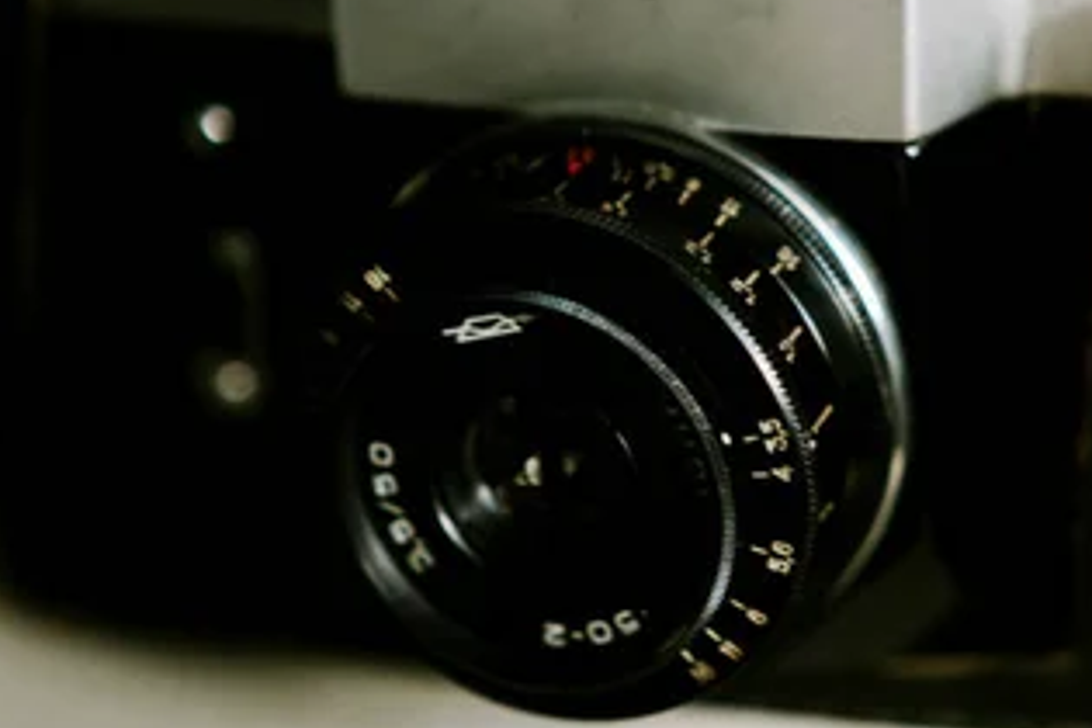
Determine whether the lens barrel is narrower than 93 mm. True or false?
true
